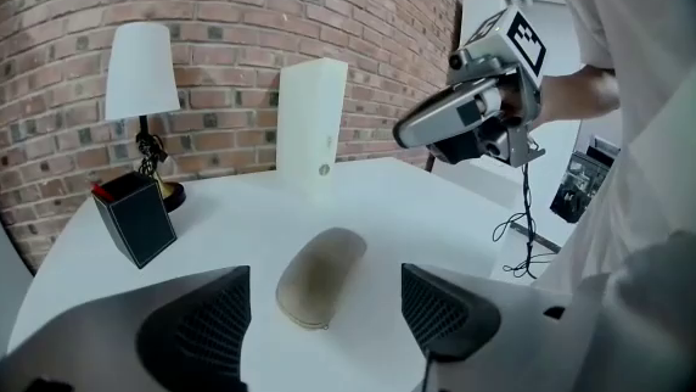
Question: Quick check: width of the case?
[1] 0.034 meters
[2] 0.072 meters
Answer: 2

